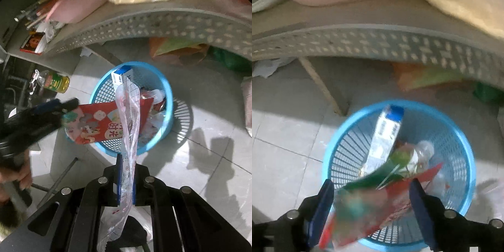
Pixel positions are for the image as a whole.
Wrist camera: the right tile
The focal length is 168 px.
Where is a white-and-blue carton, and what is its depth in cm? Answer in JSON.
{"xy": [385, 137], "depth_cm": 26.2}
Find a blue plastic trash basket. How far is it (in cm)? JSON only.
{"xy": [462, 148], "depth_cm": 24.9}
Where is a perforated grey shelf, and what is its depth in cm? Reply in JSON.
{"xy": [399, 41], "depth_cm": 16.5}
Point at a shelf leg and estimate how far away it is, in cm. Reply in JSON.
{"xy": [322, 88], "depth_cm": 37.4}
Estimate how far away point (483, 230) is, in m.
0.06
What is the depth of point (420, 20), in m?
0.14
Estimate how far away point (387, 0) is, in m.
0.16
